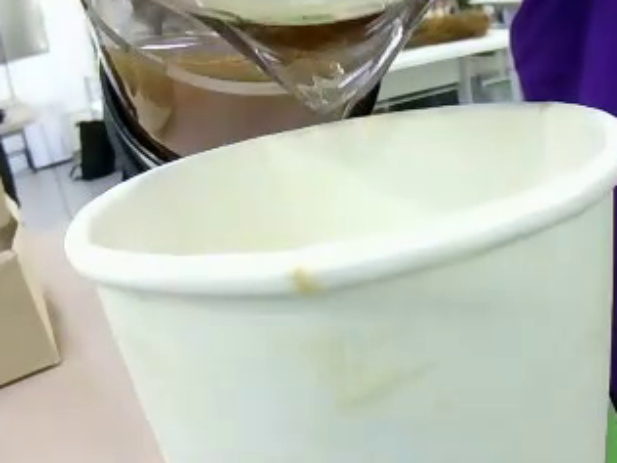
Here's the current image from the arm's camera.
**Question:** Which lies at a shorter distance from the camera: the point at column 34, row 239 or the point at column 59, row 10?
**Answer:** the point at column 34, row 239

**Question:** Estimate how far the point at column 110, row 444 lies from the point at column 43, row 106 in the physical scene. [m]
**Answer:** ~5.9 m

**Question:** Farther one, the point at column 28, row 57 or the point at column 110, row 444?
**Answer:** the point at column 28, row 57

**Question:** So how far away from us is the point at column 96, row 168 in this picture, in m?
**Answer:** ~4.8 m

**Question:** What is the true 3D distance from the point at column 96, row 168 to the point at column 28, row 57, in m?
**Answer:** ~1.7 m

